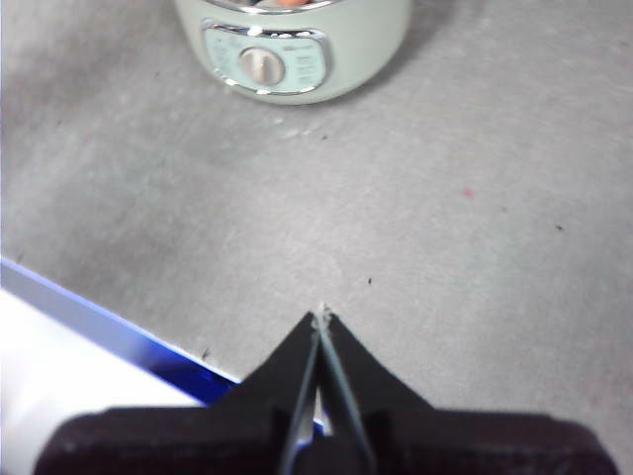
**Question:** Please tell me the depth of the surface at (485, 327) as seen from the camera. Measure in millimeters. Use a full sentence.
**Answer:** From where the picture was taken, the surface at (485, 327) is about 388 mm away.

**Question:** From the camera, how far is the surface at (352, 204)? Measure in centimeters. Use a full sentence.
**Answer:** From where the picture was taken, the surface at (352, 204) is about 44.1 cm away.

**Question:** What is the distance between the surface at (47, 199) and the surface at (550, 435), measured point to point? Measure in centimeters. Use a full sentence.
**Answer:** The direct distance between the surface at (47, 199) and the surface at (550, 435) works out to 51.8 cm.

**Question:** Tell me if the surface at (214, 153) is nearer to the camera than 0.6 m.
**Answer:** Yes

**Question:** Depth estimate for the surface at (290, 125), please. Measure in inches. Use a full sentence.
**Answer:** Looking through the camera, the surface at (290, 125) is about 18.9 in away.

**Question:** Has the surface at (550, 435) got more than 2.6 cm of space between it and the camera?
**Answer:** Yes

